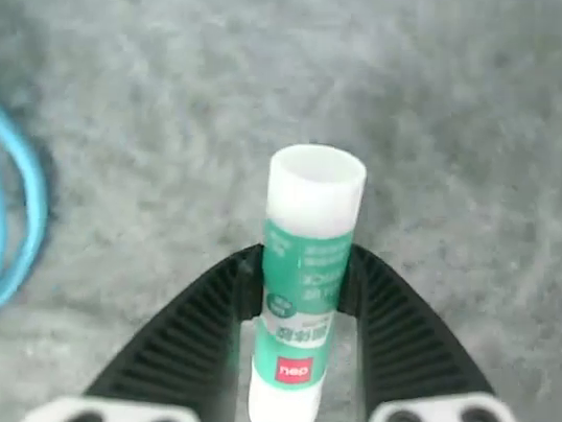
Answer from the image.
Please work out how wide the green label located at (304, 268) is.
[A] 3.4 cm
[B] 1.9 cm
B
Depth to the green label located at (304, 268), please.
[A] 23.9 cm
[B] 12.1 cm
B
